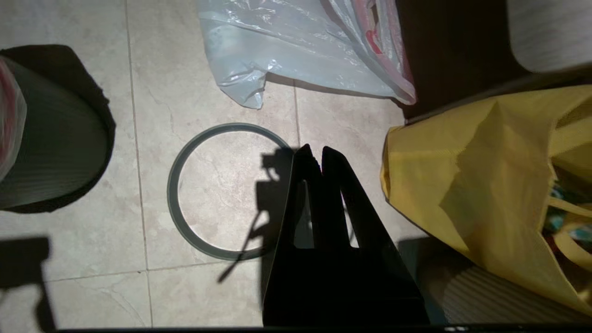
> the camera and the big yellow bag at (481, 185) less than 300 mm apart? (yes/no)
No.
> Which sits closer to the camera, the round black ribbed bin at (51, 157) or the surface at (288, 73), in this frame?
The round black ribbed bin at (51, 157).
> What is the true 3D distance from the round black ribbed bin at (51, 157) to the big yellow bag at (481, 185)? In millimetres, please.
578 mm.
